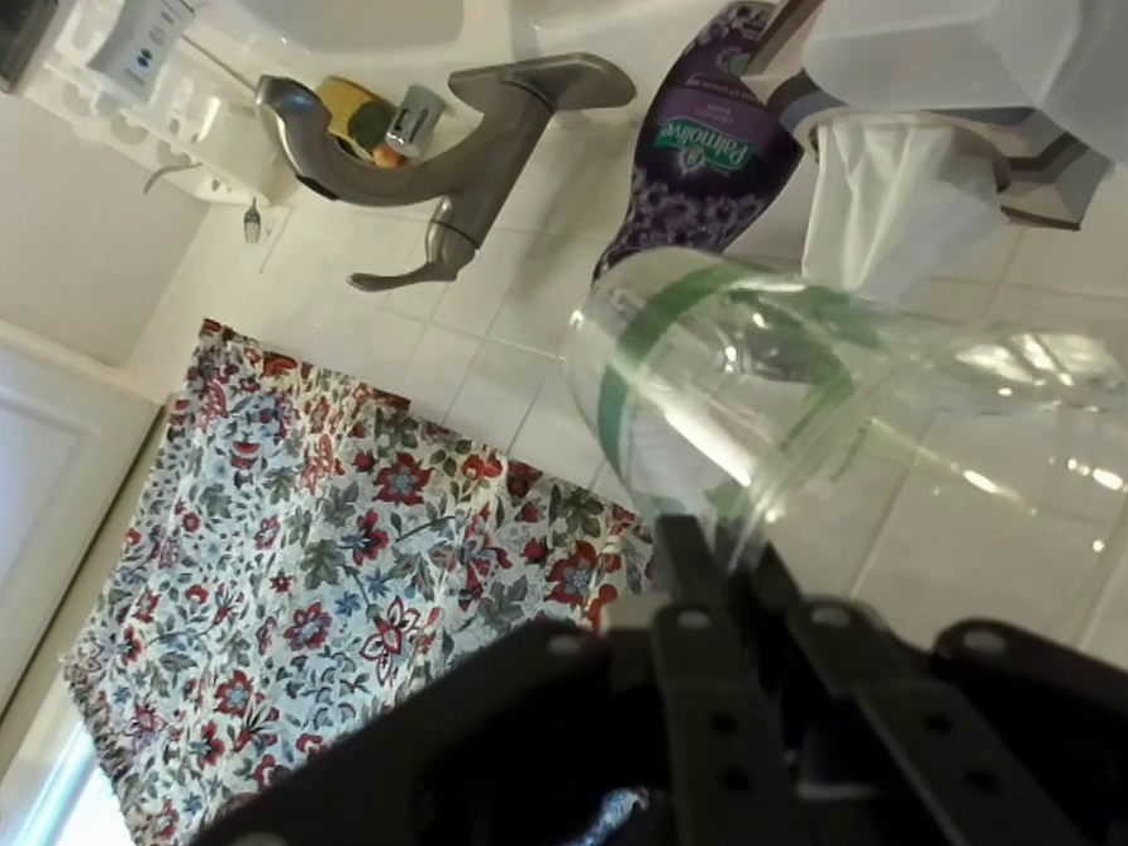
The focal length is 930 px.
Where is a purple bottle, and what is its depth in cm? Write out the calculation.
Location: (707, 158)
Endpoints: (640, 129), (789, 177)
Apparent size = √((789 − 640)² + (177 − 129)²) = 157 px
Actual size ≈ 10.5 cm
Depth = focal length × actual size / apparent size = 930 × 10.5 / 157 = 62.2 cm
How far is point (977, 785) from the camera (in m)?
0.086
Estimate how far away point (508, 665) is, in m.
0.113
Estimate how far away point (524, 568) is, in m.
0.575
